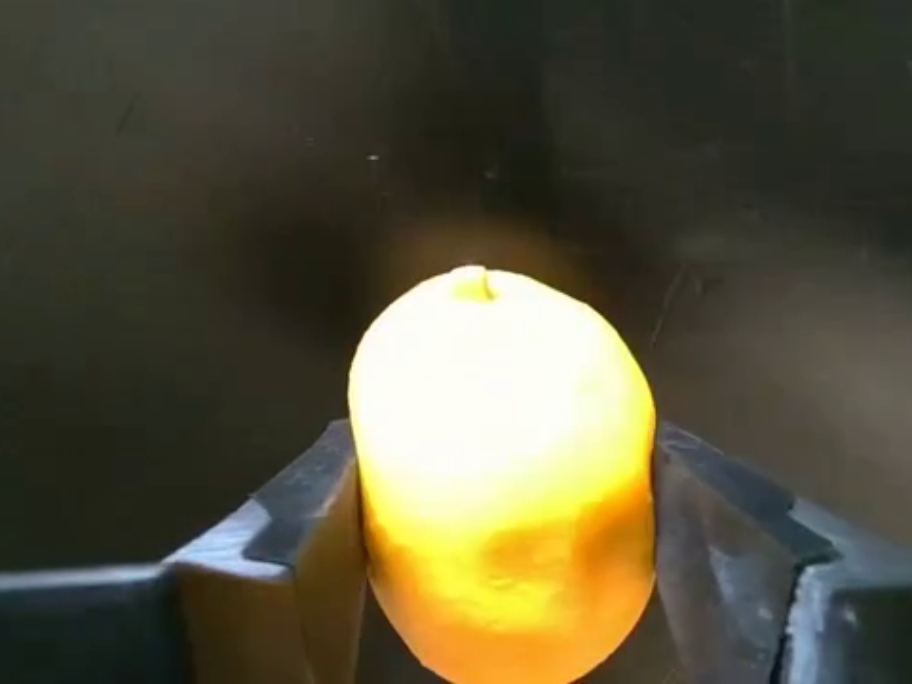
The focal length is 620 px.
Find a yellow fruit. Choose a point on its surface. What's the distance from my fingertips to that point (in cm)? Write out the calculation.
Where the fingertips would meet: at (520, 448), depth ≈ 10.9 cm
Yellow fruit: at (502, 398), depth ≈ 8.8 cm
Forward = object depth - fingertip depth = 8.8 - 10.9 = -2.1 cm
Right of the fingertips ≈ -0.5 cm
Down from the fingertips ≈ -1.1 cm
Straight-line distance = √(forward² + right² + down²) = √((-2.1)² + (-0.5)² + (-1.1)²) = 2.4 cm
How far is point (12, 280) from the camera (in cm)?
12.9
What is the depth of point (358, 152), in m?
0.12
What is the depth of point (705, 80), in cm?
11.4
